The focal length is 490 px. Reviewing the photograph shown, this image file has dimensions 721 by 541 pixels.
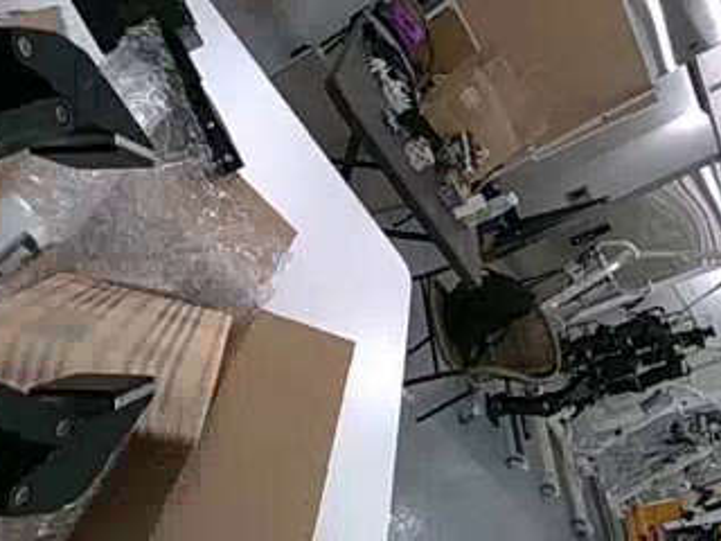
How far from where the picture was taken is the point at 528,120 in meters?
1.759

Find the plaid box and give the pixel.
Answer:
(118, 332)

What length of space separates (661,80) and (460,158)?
3098 millimetres

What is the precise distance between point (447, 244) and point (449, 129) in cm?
55.9

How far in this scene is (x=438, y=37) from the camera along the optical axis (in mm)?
3058

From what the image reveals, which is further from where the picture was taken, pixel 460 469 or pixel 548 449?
pixel 548 449

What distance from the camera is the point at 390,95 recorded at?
145.0 centimetres

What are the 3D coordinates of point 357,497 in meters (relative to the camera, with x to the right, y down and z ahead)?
(-0.004, 0.237, 0.512)

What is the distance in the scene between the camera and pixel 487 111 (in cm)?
171.1

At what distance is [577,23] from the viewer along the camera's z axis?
9.820 ft

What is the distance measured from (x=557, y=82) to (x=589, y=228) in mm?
1715

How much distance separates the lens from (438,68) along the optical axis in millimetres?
3163

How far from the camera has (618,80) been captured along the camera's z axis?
3176 mm

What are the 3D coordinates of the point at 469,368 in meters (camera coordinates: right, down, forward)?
(0.424, 0.381, 1.902)

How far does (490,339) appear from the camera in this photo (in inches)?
84.26

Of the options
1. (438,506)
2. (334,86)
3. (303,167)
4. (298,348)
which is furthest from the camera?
(438,506)

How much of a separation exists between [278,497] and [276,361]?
8.0 centimetres

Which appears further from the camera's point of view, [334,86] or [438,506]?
[438,506]
